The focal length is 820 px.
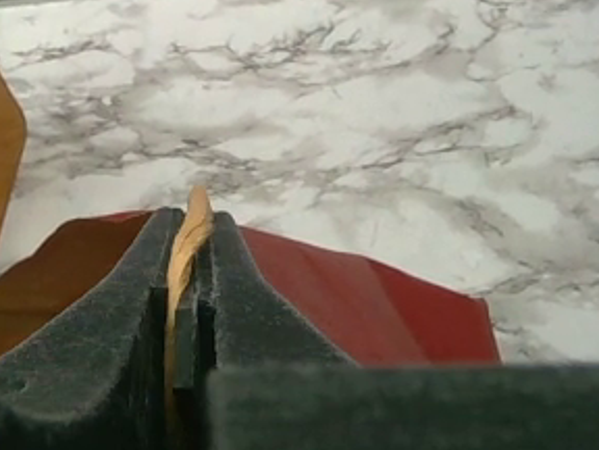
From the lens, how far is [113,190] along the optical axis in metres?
0.649

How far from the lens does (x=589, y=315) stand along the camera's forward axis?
53.8cm

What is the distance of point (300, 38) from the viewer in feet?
2.347

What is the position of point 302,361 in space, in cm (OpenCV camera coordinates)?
(0.0, 1.3, 8.3)

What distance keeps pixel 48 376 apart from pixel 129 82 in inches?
26.26

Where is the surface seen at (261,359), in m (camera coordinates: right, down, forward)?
(-0.004, 0.013, 0.083)

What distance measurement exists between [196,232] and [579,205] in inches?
19.71

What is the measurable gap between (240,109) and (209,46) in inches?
3.44

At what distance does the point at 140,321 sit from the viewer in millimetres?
92

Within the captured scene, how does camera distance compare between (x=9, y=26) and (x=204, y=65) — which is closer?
(x=204, y=65)

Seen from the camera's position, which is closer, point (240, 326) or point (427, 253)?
point (240, 326)

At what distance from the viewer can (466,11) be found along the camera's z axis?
2.309ft

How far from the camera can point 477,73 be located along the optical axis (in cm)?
66.4

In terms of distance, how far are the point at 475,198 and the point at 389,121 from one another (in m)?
0.096

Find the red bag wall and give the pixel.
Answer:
(369, 309)

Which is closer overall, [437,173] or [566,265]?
[566,265]

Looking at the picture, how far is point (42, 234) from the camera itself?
24.90 inches

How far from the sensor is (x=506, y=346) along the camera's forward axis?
1.755 ft
